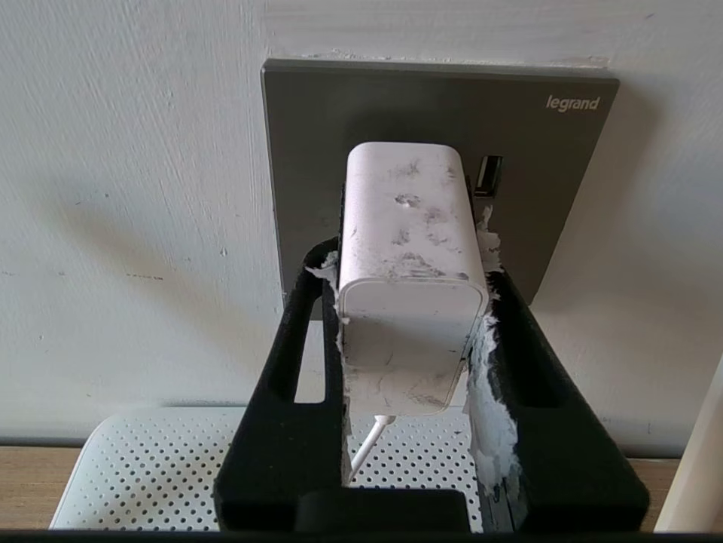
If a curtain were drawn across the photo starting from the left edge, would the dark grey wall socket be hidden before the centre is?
No.
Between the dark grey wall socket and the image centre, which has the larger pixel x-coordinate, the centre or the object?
The object.
